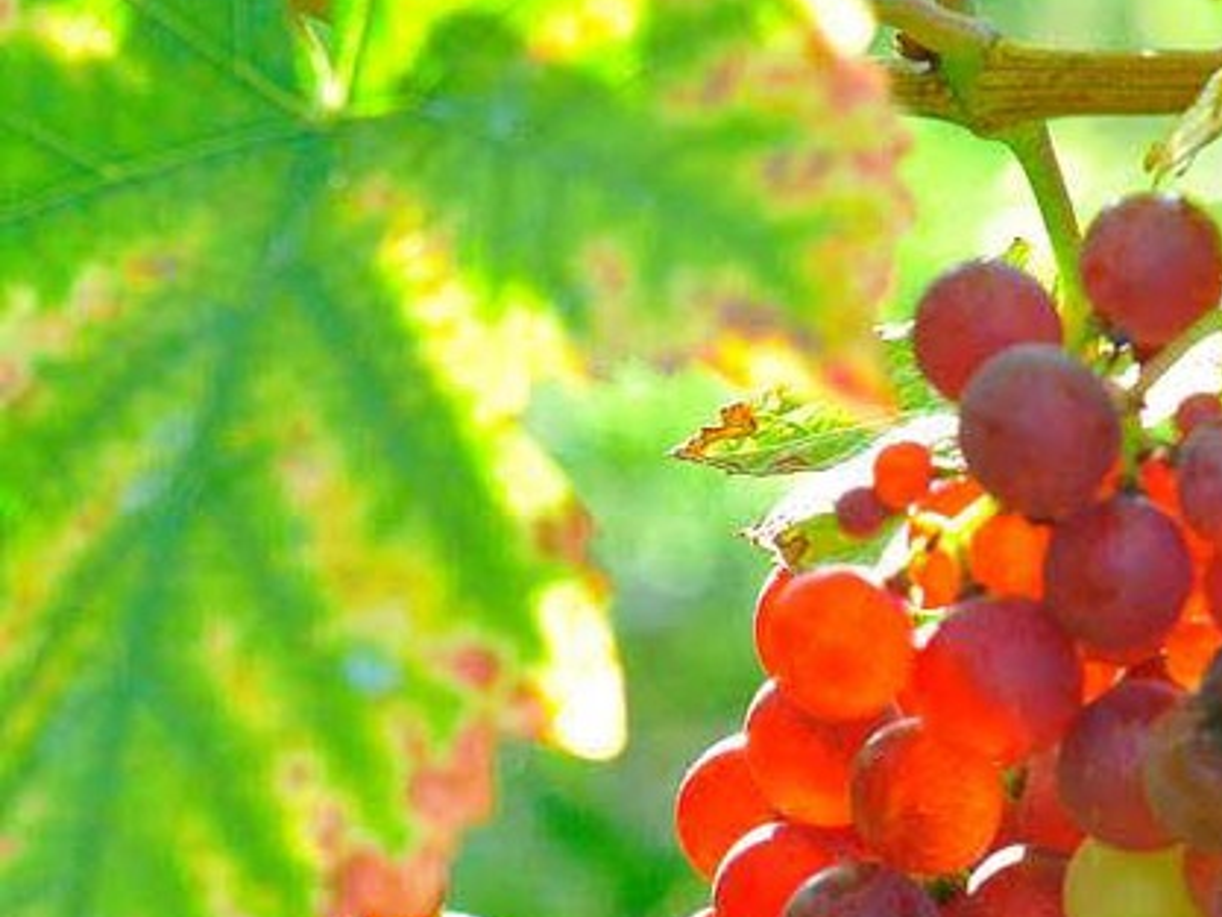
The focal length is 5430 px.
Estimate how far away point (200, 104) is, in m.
0.497
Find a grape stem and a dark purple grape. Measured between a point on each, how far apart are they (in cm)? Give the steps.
Grape stem: pixel (1132, 77), depth: about 52.9 cm
Dark purple grape: pixel (1038, 432), depth: about 47.6 cm
Difference across the image: about 4.3 cm
Depth difference = 52.9 - 47.6 = 5.3 cm
Distance = sqrt(difference across the image^2 + depth difference^2) = sqrt(4.3^2 + 5.3^2) = 6.8 cm
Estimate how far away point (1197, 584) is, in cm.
49.1
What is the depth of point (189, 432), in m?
0.482
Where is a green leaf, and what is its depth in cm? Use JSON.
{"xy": [810, 426], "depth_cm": 61.5}
